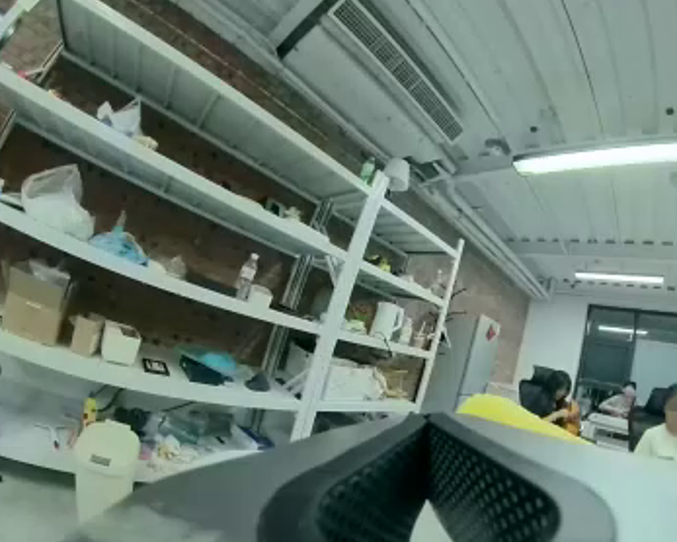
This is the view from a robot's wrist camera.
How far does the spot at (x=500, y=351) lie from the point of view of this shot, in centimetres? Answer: 424.0
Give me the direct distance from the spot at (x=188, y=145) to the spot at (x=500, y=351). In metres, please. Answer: 4.826
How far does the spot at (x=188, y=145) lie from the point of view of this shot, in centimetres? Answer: 169.4
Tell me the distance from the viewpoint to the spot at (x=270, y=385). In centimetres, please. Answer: 163.6
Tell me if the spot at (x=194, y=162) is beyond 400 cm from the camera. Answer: no
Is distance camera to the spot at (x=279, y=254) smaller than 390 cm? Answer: yes
